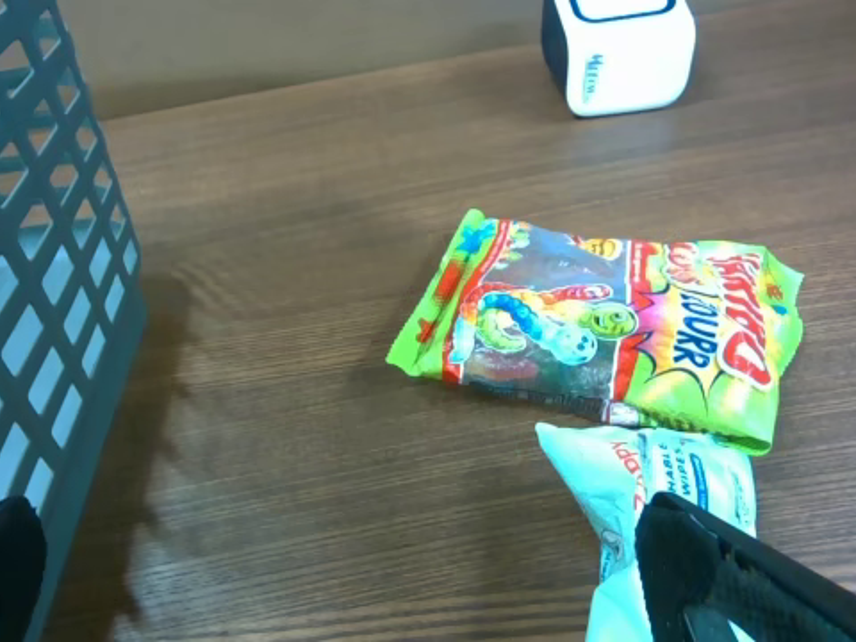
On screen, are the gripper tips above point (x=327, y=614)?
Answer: yes
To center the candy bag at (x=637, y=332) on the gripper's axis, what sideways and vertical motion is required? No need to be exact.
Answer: right: 0.12 m and down: 0.04 m
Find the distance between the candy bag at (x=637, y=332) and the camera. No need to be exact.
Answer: 0.24 m
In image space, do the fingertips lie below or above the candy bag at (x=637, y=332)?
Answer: below
